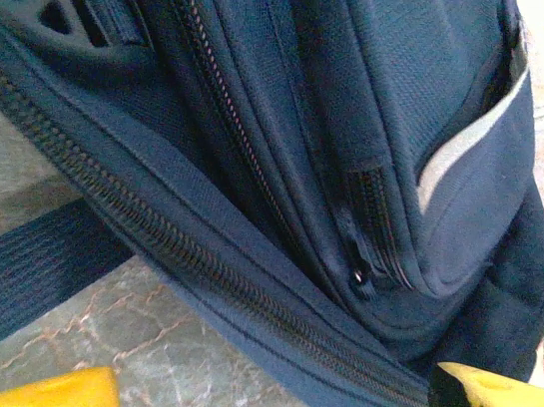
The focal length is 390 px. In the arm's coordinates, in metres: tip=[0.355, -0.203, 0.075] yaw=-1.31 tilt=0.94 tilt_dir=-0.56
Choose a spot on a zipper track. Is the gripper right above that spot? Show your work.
Zipper track: at (190, 19)
Going straight down, the gripper lands at: (149, 356)
Error right in the picture: about -0.025 m (as if seen from straight overhead; perspective puts the point's pixel right of the landing spot)
Error up in the picture: about 0.082 m
Picture right, in the arm's axes = (cos(yaw), sin(yaw)) = (cos(-1.31), sin(-1.31)) = (0.258, -0.966)
Picture up, in the arm's axes = (-sin(yaw), cos(yaw)) = (0.966, 0.258)
Move = error right * picture right + error up * picture up = -0.025 * (0.258, -0.966) + 0.082 * (0.966, 0.258) = (0.073, 0.045) m
Goal = tip + move = (0.355, -0.203) + (0.073, 0.045) = (0.428, -0.158) m
Length of the move = sqrt(0.073^2 + 0.045^2) = 0.086 m
Lined up (within 0.02 m)? 0.086 >= 0.02, so no
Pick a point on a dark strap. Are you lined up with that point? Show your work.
Dark strap: at (19, 274)
Going straight down, the gripper lands at: (149, 356)
Error right in the picture: about -0.042 m
Error up in the picture: about 0.028 m
Picture right, in the arm's axes = (cos(yaw), sin(yaw)) = (cos(-1.31), sin(-1.31)) = (0.258, -0.966)
Picture up, in the arm's axes = (-sin(yaw), cos(yaw)) = (0.966, 0.258)
Move = error right * picture right + error up * picture up = -0.042 * (0.258, -0.966) + 0.028 * (0.966, 0.258) = (0.016, 0.048) m
Goal = tip + move = (0.355, -0.203) + (0.016, 0.048) = (0.371, -0.155) m
Length of the move = sqrt(0.016^2 + 0.048^2) = 0.051 m
Lined up (within 0.02 m)? 0.051 >= 0.02, so no
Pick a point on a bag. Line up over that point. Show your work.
Bag: at (314, 164)
Going straight down, the gripper lands at: (149, 356)
Error right in the picture: about 0.016 m
Error up in the picture: about 0.058 m
Picture right, in the arm's axes = (cos(yaw), sin(yaw)) = (cos(-1.31), sin(-1.31)) = (0.258, -0.966)
Picture up, in the arm's axes = (-sin(yaw), cos(yaw)) = (0.966, 0.258)
Move = error right * picture right + error up * picture up = 0.016 * (0.258, -0.966) + 0.058 * (0.966, 0.258) = (0.060, 0.000) m
Goal = tip + move = (0.355, -0.203) + (0.060, 0.000) = (0.415, -0.203) m
Length of the move = sqrt(0.060^2 + 0.000^2) = 0.060 m
Lined up already (within 0.02 m)? 0.060 >= 0.02, so no
